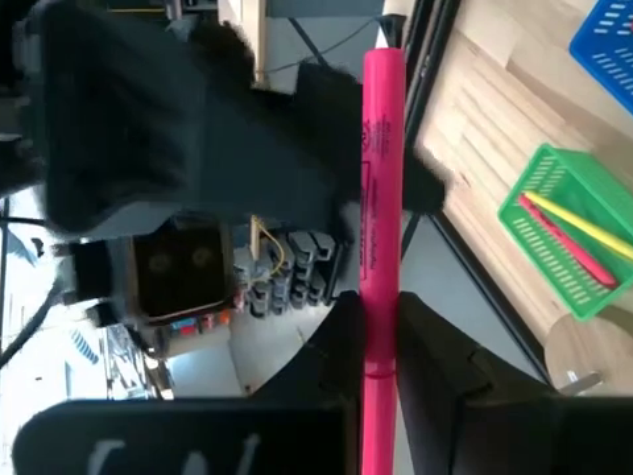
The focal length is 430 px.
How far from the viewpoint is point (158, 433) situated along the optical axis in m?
0.036

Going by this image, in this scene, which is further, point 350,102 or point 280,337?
point 280,337

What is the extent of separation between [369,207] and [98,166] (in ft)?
0.236

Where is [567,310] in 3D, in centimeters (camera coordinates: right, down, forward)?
(30.5, 8.9, 49.6)

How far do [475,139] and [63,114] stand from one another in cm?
57.0

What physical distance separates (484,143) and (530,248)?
17.6 centimetres

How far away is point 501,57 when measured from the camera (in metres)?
0.513

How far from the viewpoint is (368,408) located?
0.104m

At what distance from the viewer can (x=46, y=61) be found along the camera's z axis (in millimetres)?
101

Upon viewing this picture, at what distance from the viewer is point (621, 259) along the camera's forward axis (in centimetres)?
41.0

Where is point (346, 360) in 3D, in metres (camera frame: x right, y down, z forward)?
(0.005, 0.020, 0.069)

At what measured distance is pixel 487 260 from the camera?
61.4 cm

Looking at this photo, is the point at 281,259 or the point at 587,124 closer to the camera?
the point at 587,124

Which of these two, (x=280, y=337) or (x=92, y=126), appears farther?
(x=280, y=337)

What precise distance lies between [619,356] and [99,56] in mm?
494

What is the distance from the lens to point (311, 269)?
12.036ft

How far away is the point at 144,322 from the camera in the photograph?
17.3 centimetres
